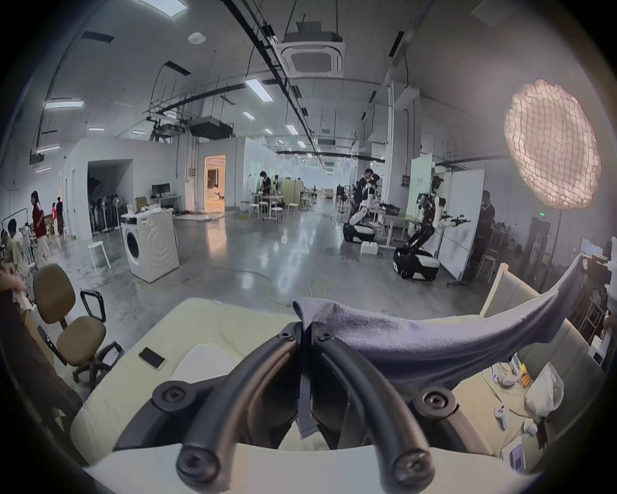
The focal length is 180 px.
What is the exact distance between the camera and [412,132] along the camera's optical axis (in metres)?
4.29

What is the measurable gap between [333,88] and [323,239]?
503.2cm

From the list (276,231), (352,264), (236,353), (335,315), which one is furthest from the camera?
(276,231)

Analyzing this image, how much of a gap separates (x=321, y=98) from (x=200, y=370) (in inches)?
287.18

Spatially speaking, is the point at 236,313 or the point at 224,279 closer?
the point at 236,313

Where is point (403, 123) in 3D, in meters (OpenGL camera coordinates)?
(2.890, 3.826, -4.239)

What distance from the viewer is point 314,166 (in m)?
6.33

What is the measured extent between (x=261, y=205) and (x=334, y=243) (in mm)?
3193

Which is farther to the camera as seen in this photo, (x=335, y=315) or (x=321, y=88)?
(x=321, y=88)

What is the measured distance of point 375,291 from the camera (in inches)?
78.76

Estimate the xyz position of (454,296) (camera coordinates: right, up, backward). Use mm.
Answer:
(1943, -643, -1860)

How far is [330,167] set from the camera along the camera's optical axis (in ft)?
20.67

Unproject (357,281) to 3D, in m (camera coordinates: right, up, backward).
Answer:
(0.613, -0.430, -2.217)

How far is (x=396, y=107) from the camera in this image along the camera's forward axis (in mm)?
3366

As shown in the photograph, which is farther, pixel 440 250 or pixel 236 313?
pixel 440 250

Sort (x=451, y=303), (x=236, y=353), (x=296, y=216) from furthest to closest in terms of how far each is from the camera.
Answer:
1. (x=296, y=216)
2. (x=451, y=303)
3. (x=236, y=353)

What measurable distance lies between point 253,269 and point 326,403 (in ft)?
7.88

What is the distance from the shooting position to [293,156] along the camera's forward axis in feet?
20.36

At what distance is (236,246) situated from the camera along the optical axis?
10.225 ft

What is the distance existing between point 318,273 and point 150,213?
2.22 meters

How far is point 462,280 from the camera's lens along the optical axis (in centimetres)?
212.7

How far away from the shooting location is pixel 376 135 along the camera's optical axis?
5380 mm

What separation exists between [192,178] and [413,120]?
25.803 ft
